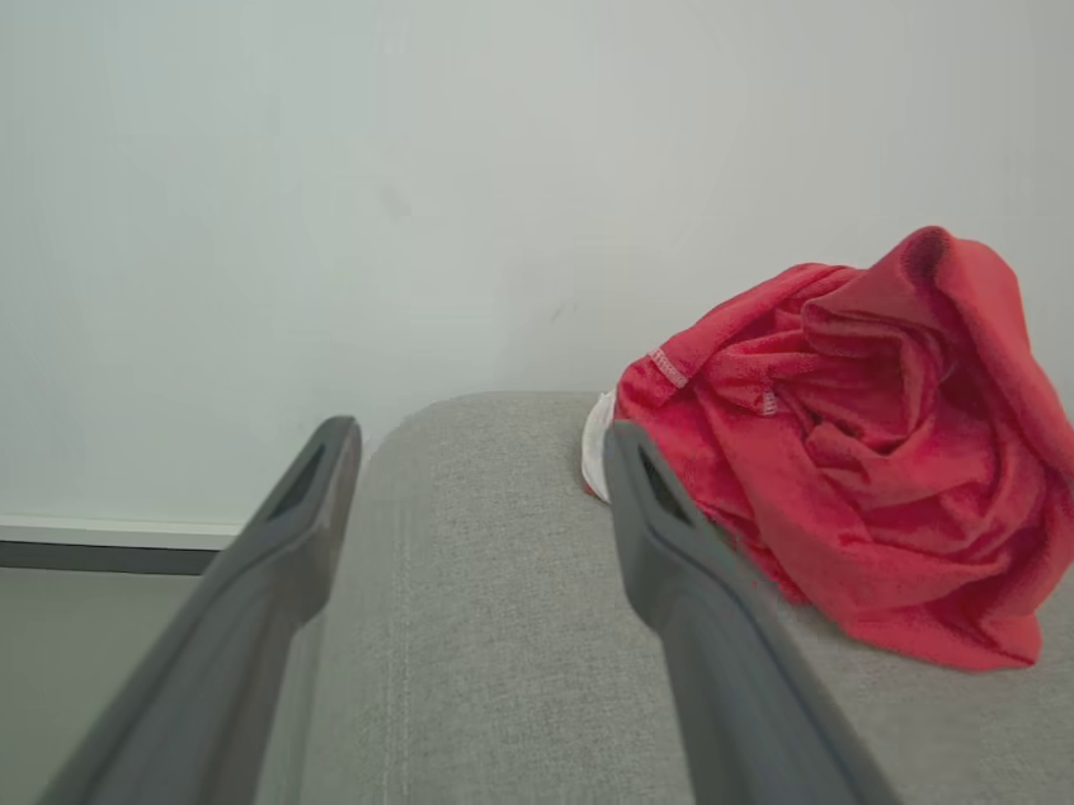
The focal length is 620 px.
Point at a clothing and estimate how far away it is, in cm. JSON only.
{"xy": [844, 406], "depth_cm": 25.9}
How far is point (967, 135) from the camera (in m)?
0.529
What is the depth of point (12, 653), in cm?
57.6
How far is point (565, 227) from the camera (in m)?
0.540
